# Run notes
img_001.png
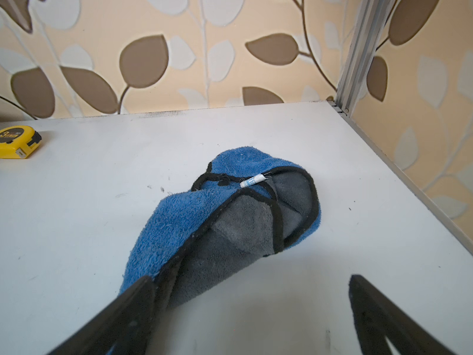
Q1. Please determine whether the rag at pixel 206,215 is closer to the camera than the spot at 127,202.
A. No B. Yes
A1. B. Yes

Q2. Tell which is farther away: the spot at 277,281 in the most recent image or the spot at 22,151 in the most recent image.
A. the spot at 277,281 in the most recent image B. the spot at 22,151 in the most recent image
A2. B. the spot at 22,151 in the most recent image

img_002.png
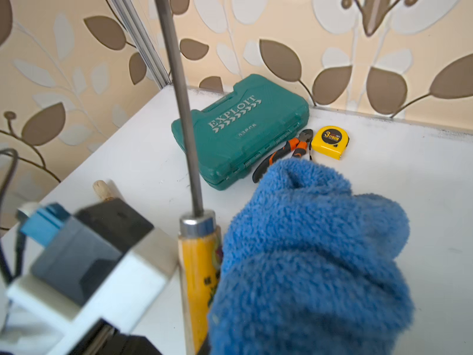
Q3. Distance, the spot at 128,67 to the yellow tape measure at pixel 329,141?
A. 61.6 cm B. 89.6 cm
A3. A. 61.6 cm

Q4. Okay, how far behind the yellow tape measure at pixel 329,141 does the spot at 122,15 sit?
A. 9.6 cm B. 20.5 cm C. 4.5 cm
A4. B. 20.5 cm

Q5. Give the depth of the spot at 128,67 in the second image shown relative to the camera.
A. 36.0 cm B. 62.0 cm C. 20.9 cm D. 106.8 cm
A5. B. 62.0 cm

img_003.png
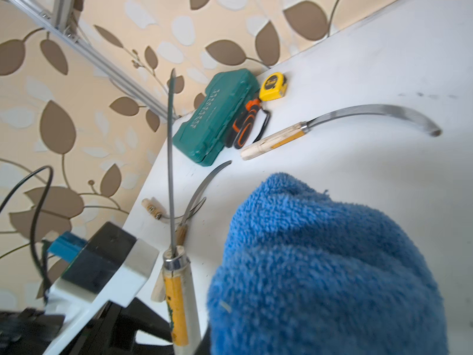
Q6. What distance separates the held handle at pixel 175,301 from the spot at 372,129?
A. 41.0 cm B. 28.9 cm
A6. B. 28.9 cm

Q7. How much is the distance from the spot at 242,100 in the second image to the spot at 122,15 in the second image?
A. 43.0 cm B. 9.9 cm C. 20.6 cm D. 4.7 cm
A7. A. 43.0 cm

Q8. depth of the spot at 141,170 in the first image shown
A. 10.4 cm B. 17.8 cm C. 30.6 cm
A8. C. 30.6 cm

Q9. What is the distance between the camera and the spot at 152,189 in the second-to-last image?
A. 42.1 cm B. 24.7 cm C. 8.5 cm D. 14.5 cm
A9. A. 42.1 cm

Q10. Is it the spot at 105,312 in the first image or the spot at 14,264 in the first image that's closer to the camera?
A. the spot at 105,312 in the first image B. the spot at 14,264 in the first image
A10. A. the spot at 105,312 in the first image

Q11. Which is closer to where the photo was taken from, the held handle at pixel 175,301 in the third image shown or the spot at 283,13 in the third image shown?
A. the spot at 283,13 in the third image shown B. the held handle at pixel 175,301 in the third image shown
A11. B. the held handle at pixel 175,301 in the third image shown

